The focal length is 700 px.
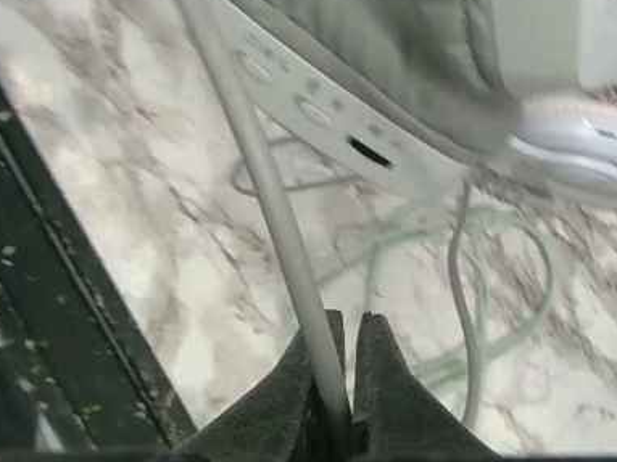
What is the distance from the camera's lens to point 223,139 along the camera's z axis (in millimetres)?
503

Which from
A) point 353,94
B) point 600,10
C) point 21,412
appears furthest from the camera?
point 21,412

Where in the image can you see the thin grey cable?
(247, 121)

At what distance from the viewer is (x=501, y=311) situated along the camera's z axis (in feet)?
1.64

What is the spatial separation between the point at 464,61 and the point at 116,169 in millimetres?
385

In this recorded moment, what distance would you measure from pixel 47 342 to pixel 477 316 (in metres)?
0.30

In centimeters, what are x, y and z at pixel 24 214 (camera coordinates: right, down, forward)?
(-19.3, -1.1, 50.2)

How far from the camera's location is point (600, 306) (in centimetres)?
50.0

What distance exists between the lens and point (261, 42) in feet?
0.65

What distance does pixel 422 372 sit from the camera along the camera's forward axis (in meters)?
0.50

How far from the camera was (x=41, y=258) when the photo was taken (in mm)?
501

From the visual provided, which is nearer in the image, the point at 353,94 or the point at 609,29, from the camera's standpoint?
the point at 609,29

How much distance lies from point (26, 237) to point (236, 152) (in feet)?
0.51

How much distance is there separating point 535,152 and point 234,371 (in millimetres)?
257

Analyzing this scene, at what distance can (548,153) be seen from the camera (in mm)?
442

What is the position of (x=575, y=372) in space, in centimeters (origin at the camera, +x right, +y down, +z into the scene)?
(19.9, 10.5, 50.0)

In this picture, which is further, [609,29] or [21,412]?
[21,412]

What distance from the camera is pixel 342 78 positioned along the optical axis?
0.19 m
